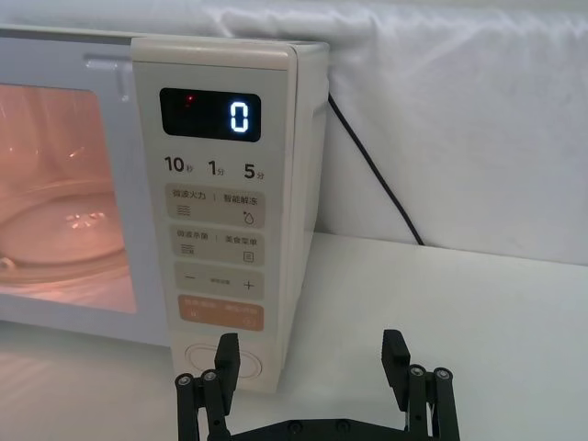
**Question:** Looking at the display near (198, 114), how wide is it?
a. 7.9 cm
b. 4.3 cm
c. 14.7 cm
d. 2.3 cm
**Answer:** d

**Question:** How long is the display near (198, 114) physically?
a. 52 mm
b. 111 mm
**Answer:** a

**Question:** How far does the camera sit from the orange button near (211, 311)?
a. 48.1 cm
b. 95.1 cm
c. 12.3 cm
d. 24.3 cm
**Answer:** d

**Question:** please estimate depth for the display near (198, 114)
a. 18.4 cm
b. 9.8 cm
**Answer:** a

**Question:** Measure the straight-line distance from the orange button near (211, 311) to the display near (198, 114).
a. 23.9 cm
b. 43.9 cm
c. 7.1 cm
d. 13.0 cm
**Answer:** d

